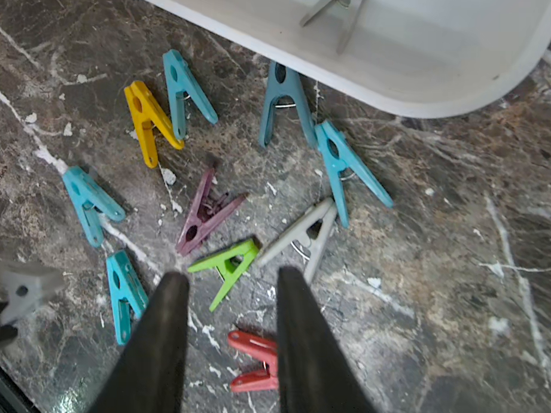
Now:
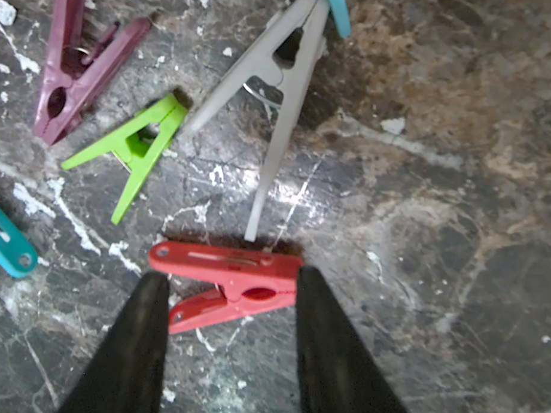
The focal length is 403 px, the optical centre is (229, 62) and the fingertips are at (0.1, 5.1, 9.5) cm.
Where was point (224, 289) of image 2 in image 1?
[269, 368]
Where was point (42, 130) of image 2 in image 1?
[181, 247]
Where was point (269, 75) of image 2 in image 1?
[304, 240]
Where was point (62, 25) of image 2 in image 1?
[201, 191]
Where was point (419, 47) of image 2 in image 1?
[388, 239]
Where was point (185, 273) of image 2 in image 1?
[246, 351]
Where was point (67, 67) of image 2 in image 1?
[199, 214]
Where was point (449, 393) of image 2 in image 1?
out of view
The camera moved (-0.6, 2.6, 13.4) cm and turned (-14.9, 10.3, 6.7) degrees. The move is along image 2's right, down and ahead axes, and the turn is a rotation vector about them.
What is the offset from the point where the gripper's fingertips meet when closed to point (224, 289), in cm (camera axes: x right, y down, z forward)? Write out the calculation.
In image 1: (269, 368)
Lens distortion: small, but non-square pixels can throw off triangulation
Depth by eye: about 14.0 cm
Right of the camera: about -0.2 cm
Down from the camera: about 7.4 cm
Offset = (right, down, depth) - fingertips = (-0.2, 7.4, 14.0) - (0.1, 5.1, 9.5) = (-0.3, 2.3, 4.5) cm
Would closing now pinch that exact spot? no
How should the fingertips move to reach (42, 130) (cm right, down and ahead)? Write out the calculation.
In image 1: (181, 247)
Lens distortion: small
With the camera's turn undone = (181, 247) rotated by (14.9, -10.3, -6.7) degrees = (127, 143)
Parallax in x = 127 - 42 = 85 px
Pixels from centre = 127 - 229 = -102 px
Depth = (focal length * move right - pixels from centre * move ahead) / parallax = (403 * (-0.6) - (-102) * 13.4) / 85 = (-241.8 - (-1366.8)) / 85 = 1125 / 85 = 13.2 cm
Right of the camera = (x - centre x) * depth / focal length = (42 - 229) * 13.2 / 403 = -6.1 cm
Down from the camera = (y - centre y) * depth / focal length = (130 - 62) * 13.2 / 403 = 2.2 cm
Offset = (right, down, depth) - fingertips = (-6.1, 2.2, 13.2) - (0.1, 5.1, 9.5) = (-6.2, -2.9, 3.7) cm
Would closing now pinch that exact spot? no
